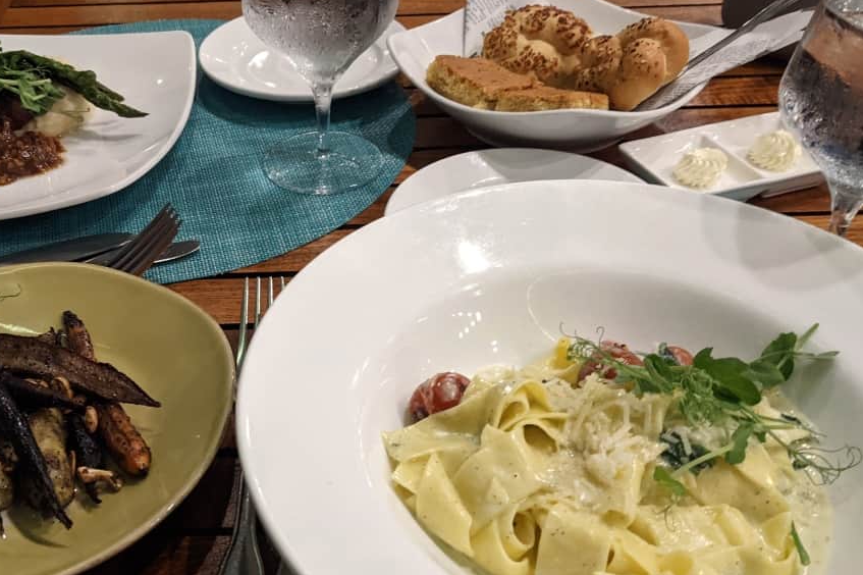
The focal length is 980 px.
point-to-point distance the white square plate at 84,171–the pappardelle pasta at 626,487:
39.1cm
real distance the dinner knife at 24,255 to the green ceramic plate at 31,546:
21.1cm
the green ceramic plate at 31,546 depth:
38.1cm
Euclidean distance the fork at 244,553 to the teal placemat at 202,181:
30.5cm
